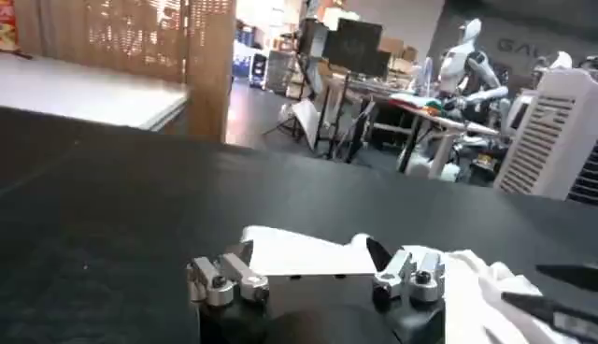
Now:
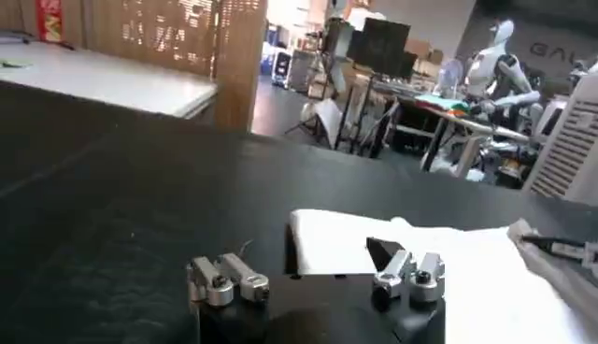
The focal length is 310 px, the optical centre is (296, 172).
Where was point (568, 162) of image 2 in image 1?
[536, 155]
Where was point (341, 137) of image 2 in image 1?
[320, 137]
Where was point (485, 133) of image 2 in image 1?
[458, 129]
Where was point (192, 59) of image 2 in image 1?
[164, 62]
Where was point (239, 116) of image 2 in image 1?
[213, 121]
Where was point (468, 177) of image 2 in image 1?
[443, 173]
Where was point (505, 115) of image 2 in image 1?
[477, 110]
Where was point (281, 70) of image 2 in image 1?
[258, 71]
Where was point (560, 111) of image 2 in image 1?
[526, 106]
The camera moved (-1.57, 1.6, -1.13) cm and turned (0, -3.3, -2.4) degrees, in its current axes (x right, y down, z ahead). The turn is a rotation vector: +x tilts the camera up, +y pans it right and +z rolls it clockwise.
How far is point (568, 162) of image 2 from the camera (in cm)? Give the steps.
Same point in image 1: (536, 155)
Lens distortion: small
With the camera's turn undone = (536, 155) rotated by (0, 3.3, 2.4) degrees = (566, 165)
Shift in y = 165 - 162 = 3 px, too small to triangulate
Estimated depth ≈ 134.4 cm
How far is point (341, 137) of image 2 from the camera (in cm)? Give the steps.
Same point in image 1: (320, 137)
Lens distortion: small
With the camera's turn undone = (320, 137) rotated by (0, 3.3, 2.4) degrees = (340, 138)
Shift in x = 340 - 341 = -1 px, too small to triangulate
Estimated depth ≈ 363.5 cm
